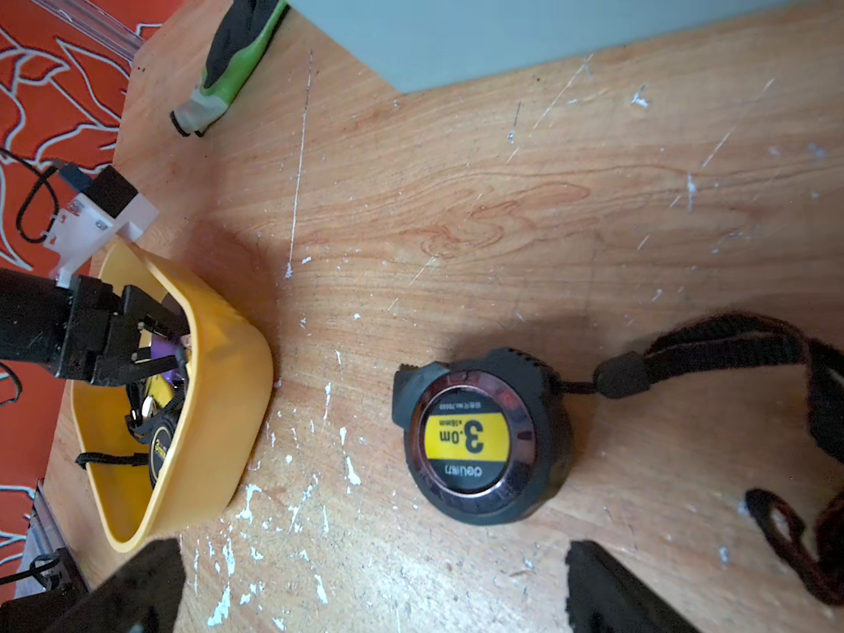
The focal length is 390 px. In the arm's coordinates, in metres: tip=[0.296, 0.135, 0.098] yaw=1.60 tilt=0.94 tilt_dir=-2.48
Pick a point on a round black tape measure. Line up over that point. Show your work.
Round black tape measure: at (483, 436)
Spot straight below the gripper: (480, 530)
Offset right in the picture ≈ 0.005 m
Offset up in the picture ≈ 0.029 m
Picture right, in the arm's axes = (cos(yaw), sin(yaw)) = (cos(1.60), sin(1.60)) = (-0.029, 1.000)
Picture up, in the arm's axes = (-sin(yaw), cos(yaw)) = (-1.000, -0.029)
Move = offset right × picture right + offset up × picture up = 0.005 × (-0.029, 1.000) + 0.029 × (-1.000, -0.029) = (-0.029, 0.004) m
New position = tip + move = (0.296, 0.135) + (-0.029, 0.004) = (0.267, 0.139) m
Length of the move = √((-0.029)² + 0.004²) = 0.029 m
Lined up before the move (within 0.02 m)? 0.029 ≥ 0.02, so no
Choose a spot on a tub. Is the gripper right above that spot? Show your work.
Tub: at (226, 388)
Spot straight below the gripper: (480, 530)
Offset right in the picture ≈ -0.160 m
Offset up in the picture ≈ 0.058 m
Picture right, in the arm's axes = (cos(yaw), sin(yaw)) = (cos(1.60), sin(1.60)) = (-0.029, 1.000)
Picture up, in the arm's axes = (-sin(yaw), cos(yaw)) = (-1.000, -0.029)
Move = offset right × picture right + offset up × picture up = -0.160 × (-0.029, 1.000) + 0.058 × (-1.000, -0.029) = (-0.053, -0.162) m
New position = tip + move = (0.296, 0.135) + (-0.053, -0.162) = (0.243, -0.027) m
Length of the move = √((-0.053)² + (-0.162)²) = 0.170 m
Lined up (within 0.02 m)? 0.170 ≥ 0.02, so no
